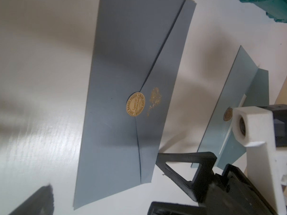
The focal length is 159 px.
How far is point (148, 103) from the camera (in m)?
0.182
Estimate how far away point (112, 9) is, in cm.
12.8
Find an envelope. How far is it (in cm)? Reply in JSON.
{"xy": [132, 86], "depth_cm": 16.3}
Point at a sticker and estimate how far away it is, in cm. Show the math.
Position in the image: (135, 104)
Opposite edges: (129, 114), (142, 94)
Size in the image = √((142 − 129)² + (114 − 94)²) = 24 px
Actual size ≈ 2.5 cm
Depth = focal length × actual size / size in the image = 159 × 2.5 / 24 = 16.6 cm
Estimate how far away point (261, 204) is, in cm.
15.0
